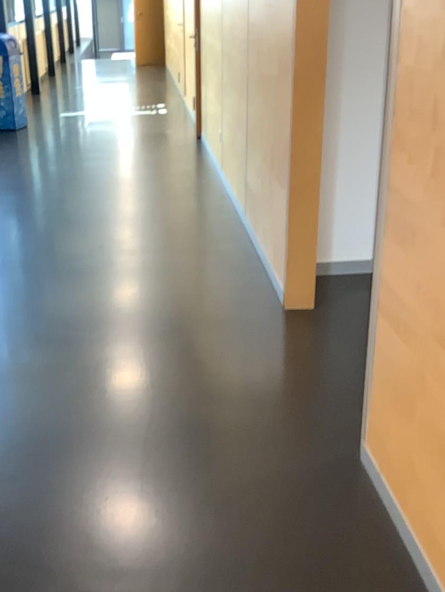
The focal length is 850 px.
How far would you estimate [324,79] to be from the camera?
175 inches

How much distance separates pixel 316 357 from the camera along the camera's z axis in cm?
382

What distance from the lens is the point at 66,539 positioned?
98.4 inches

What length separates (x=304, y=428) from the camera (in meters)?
3.19

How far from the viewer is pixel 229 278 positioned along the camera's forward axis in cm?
485

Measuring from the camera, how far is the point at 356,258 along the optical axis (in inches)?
192

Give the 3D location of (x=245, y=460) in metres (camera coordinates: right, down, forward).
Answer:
(0.08, 0.58, 2.96)

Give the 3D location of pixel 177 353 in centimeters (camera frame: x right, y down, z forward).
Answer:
(-20, 26, 385)

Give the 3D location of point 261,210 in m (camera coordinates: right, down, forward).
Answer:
(0.22, -0.49, 5.01)

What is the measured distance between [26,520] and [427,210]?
151cm

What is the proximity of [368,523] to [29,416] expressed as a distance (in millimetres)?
1388

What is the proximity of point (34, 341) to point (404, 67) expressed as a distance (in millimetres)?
2279

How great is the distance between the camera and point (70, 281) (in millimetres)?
4796

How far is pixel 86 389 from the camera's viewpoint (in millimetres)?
3486

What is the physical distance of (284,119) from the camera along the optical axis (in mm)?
4075
